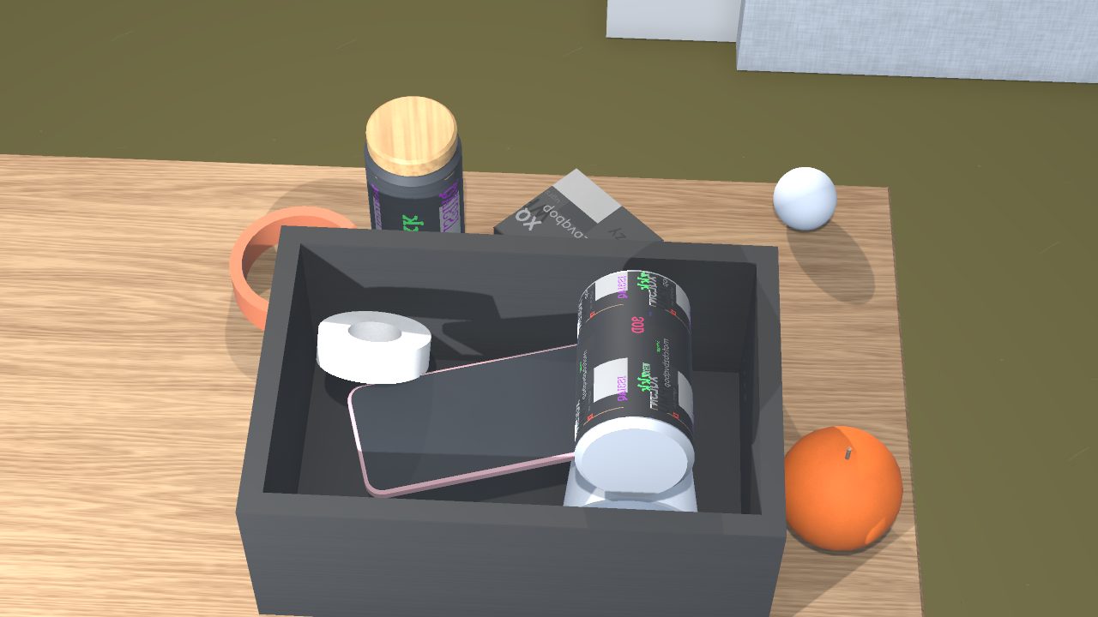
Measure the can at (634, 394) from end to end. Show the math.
True size ≈ 13.3 cm
Edges: (634, 270), (634, 496)
Size in the image = 496 - 270 = 226 px
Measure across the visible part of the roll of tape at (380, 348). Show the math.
True size ≈ 6.5 cm
Edges: (318, 343), (429, 352)
Size in the image = sqrt((429 - 318)^2 + (352 - 343)^2) = 111 px
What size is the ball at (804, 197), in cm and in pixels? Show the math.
True size ≈ 4.2 cm
Edges: (782, 220), (827, 176)
Size in the image = sqrt((827 - 782)^2 + (220 - 176)^2) = 63 px
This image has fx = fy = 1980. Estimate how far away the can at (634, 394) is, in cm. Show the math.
Depth = focal length * true size / size in the image = 1980 * 13.3 / 226 = 116.5 cm
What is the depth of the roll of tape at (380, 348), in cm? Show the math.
Depth = focal length * true size / size in the image = 1980 * 6.5 / 111 = 115.9 cm
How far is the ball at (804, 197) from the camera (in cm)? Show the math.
Depth = focal length * true size / size in the image = 1980 * 4.2 / 63 = 132.0 cm
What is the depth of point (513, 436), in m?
1.144
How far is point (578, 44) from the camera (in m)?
2.729
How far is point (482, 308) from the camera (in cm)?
123.2
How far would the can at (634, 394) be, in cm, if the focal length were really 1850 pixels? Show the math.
Depth = focal length * true size / size in the image = 1850 * 13.3 / 226 = 108.9 cm
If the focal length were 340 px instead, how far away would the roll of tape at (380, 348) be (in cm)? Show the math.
Depth = focal length * true size / size in the image = 340 * 6.5 / 111 = 19.9 cm
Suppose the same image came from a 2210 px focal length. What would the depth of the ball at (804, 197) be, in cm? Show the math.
Depth = focal length * true size / size in the image = 2210 * 4.2 / 63 = 147.3 cm
